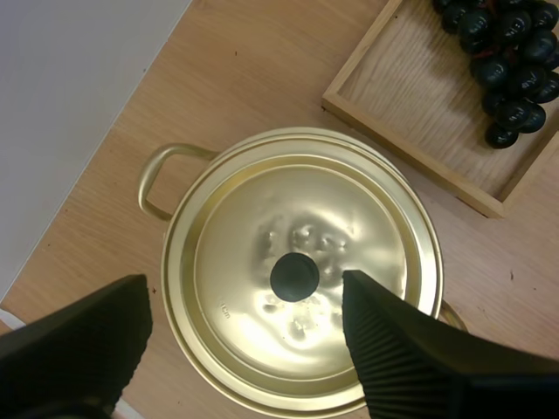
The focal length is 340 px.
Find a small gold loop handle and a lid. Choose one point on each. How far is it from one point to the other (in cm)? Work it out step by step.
Small gold loop handle: at (155, 161), depth ~ 20.0 cm
Lid: at (309, 195), depth ~ 20.9 cm
Offset across the image ~ 9.3 cm
Depth offset = 20.9 - 20.0 = 0.9 cm
Distance = sqrt(offset across the image**2 + depth offset**2) = sqrt(9.3**2 + 0.9**2) = 9.3 cm
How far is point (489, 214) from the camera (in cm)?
25.5
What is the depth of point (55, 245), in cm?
30.7
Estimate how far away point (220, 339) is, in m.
0.217
